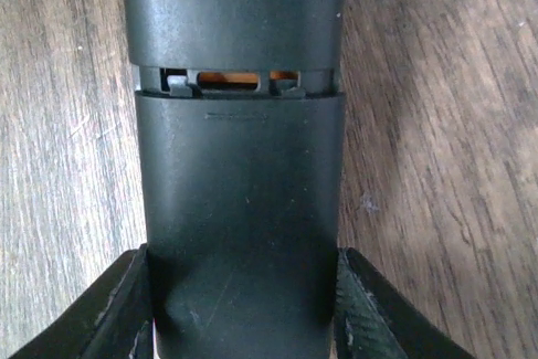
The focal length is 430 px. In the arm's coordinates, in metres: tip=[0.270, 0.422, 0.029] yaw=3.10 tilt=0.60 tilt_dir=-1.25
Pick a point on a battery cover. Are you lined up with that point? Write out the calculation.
Battery cover: at (234, 219)
Where the gripper would land if lowered straight down: (261, 274)
Gap right in the image ≈ -0.002 m
Gap up in the image ≈ 0.013 m
Image right, in the arm's axes = (cos(yaw), sin(yaw)) = (cos(3.10), sin(3.10)) = (-0.999, 0.042)
Image up, in the arm's axes = (-sin(yaw), cos(yaw)) = (-0.042, -0.999)
Move = gap right × image right + gap up × image up = -0.002 × (-0.999, 0.042) + 0.013 × (-0.042, -0.999) = (0.001, -0.013) m
Target = tip + move = (0.270, 0.422) + (0.001, -0.013) = (0.271, 0.409) m
Distance to move = √(0.001² + (-0.013)²) = 0.013 m
Lined up (within 0.02 m)? 0.013 < 0.02, so yes
